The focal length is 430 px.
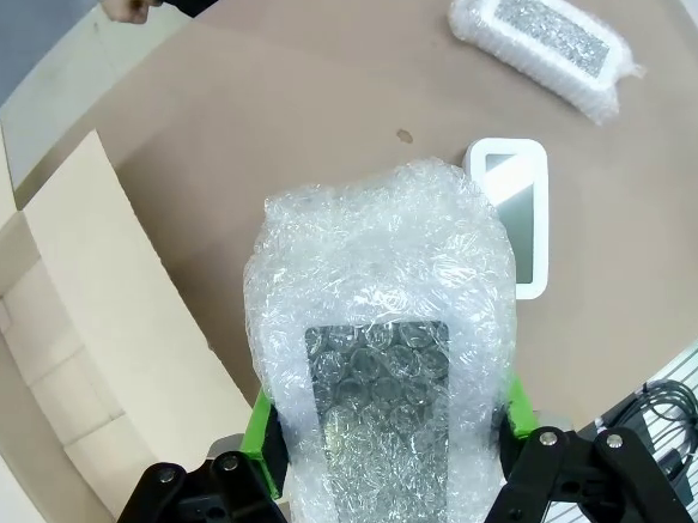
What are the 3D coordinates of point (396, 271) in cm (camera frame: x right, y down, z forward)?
(1.2, 0.2, 10.5)

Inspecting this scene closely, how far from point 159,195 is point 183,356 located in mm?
192

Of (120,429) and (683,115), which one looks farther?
(120,429)

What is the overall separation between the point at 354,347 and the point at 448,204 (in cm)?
4.5

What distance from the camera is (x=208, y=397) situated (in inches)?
12.25

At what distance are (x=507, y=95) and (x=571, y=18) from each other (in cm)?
10.1

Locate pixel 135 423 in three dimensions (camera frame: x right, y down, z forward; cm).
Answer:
(-18.7, 14.1, 33.0)

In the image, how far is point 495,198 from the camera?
0.343 meters

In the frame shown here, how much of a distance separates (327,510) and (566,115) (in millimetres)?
397

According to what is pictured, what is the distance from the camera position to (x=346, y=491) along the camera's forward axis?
0.414ft

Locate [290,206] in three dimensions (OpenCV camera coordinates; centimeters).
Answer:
(-1.7, -1.6, 12.1)

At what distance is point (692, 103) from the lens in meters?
0.348

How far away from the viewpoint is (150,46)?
4.320 ft

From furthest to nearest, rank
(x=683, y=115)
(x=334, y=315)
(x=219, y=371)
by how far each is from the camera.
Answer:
1. (x=683, y=115)
2. (x=219, y=371)
3. (x=334, y=315)

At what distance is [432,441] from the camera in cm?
11.7

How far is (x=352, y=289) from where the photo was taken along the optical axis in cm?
10.6

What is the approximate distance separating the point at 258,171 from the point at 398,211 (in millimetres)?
318

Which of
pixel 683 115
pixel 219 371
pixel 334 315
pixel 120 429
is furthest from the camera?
pixel 120 429

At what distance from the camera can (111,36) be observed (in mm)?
1328

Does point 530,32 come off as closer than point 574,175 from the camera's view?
Yes

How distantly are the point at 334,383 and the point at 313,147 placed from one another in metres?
0.319

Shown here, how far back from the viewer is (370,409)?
115mm

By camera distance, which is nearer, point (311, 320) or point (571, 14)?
point (311, 320)
